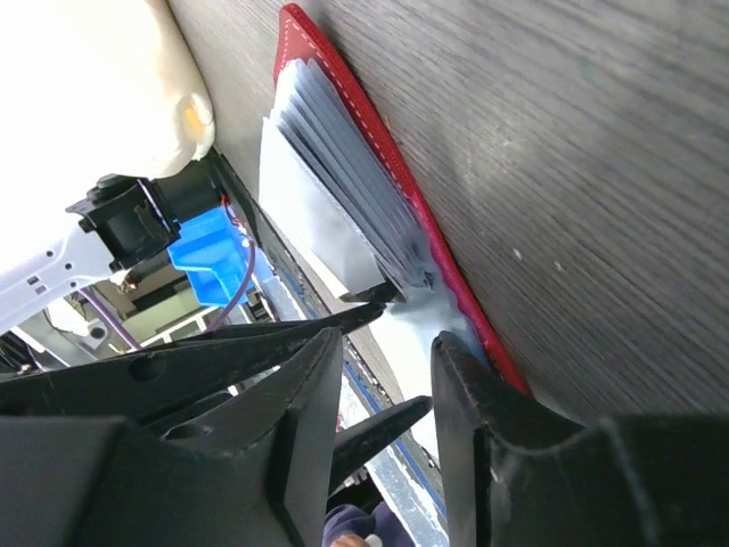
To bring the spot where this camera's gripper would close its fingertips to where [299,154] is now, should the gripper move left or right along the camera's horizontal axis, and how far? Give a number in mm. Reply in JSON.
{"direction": "left", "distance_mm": 23}

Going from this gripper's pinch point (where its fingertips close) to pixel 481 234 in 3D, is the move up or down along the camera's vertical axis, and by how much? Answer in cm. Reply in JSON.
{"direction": "up", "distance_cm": 2.9}

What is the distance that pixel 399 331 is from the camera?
0.614 feet

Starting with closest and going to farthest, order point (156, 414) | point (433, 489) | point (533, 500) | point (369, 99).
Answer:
point (533, 500) → point (369, 99) → point (156, 414) → point (433, 489)

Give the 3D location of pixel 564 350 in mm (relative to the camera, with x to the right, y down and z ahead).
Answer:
(42, 16, 100)

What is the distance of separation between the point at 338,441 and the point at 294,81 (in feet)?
0.36

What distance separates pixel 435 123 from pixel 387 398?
0.26 metres

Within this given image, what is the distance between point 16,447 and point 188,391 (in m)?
0.12

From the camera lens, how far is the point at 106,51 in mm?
350

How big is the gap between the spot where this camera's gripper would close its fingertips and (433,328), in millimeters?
16

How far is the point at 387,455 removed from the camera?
44.5cm

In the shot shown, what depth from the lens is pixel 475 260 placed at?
0.12 m

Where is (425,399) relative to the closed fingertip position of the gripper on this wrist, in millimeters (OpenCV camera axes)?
(16, 24, 23)

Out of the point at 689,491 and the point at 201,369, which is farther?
the point at 201,369

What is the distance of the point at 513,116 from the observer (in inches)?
3.13

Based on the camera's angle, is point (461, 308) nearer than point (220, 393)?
Yes

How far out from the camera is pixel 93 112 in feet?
1.24

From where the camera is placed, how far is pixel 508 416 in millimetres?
79

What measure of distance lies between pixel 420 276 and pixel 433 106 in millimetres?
48

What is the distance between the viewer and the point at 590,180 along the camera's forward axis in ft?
0.23

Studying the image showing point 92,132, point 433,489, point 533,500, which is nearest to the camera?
point 533,500

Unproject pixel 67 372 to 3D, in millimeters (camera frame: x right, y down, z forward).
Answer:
(-80, 27, 136)

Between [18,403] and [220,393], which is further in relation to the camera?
[220,393]

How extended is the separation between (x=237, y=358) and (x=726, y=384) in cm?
13.1

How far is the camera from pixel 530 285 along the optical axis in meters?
0.10

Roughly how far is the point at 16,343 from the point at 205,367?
37.55 inches

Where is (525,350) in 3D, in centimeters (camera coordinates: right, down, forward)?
(3.9, 1.8, 11.6)
